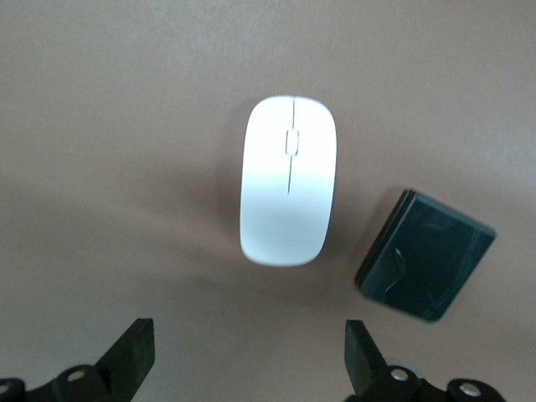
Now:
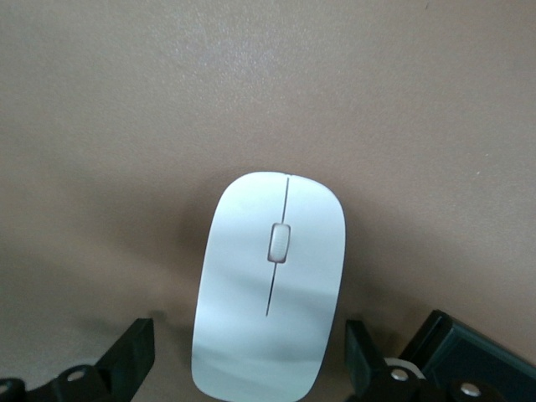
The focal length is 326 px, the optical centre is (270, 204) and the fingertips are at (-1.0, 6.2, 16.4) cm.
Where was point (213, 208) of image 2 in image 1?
[245, 127]
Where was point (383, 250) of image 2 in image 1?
[364, 147]
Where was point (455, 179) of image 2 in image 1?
[411, 92]
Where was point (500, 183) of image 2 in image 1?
[444, 92]
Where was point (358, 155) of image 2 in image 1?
[340, 81]
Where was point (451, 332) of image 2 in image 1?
[416, 199]
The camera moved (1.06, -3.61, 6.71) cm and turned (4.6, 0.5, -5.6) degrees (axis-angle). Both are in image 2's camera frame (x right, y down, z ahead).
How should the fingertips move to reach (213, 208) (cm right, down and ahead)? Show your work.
In image 1: (245, 127)
Lens distortion: small
Without the rotation = (245, 127) rotated by (-4.6, -0.5, 5.6) degrees = (249, 152)
Parallax in y = 152 - 208 = -56 px
Pixels from centre = 152 - 204 = -52 px
Depth = (focal length * move down - pixels from centre * move ahead) / parallax = (326 * (-3.61) - (-52) * 6.71) / (-56) = (-1176.86 - (-348.92)) / (-56) = -827.94 / (-56) = 14.8 cm
Right of the camera = (x - centre x) * depth / focal length = (213 - 270) * 14.8 / 326 = -2.6 cm
Down from the camera = (y - centre y) * depth / focal length = (208 - 204) * 14.8 / 326 = 0.2 cm
From the fingertips = (right, down, depth) - fingertips = (-2.6, 0.2, 14.8) - (-1.0, 6.2, 16.4) = (-1.6, -6.0, -1.6) cm
Would the fingertips close on that exact spot? no
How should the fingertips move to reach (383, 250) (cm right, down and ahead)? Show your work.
In image 1: (364, 147)
Lens distortion: small
Without the rotation = (364, 147) rotated by (-4.6, -0.5, 5.6) degrees = (364, 183)
Parallax in y = 183 - 250 = -67 px
Pixels from centre = 183 - 204 = -21 px
Depth = (focal length * move down - pixels from centre * move ahead) / parallax = (326 * (-3.61) - (-21) * 6.71) / (-67) = (-1176.86 - (-140.91)) / (-67) = -1035.95 / (-67) = 15.5 cm
Right of the camera = (x - centre x) * depth / focal length = (383 - 270) * 15.5 / 326 = 5.4 cm
Down from the camera = (y - centre y) * depth / focal length = (250 - 204) * 15.5 / 326 = 2.2 cm
From the fingertips = (right, down, depth) - fingertips = (5.4, 2.2, 15.5) - (-1.0, 6.2, 16.4) = (6.4, -4.0, -0.9) cm
Would the fingertips close on that exact spot? no
